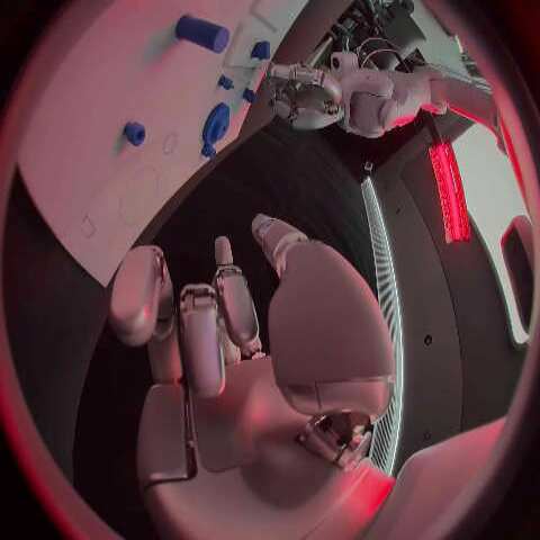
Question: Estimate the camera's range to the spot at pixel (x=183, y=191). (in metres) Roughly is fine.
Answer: About 0.27 metres

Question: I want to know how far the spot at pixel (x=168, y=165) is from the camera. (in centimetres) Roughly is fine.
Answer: About 16 centimetres

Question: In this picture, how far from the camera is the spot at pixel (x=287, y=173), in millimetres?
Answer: About 1088 millimetres

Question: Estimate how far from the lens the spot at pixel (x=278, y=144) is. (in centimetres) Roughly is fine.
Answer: About 116 centimetres

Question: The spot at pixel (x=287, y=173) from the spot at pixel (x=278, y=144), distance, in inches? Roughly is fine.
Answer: About 12 inches

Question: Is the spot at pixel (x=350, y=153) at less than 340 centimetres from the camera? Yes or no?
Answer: Yes

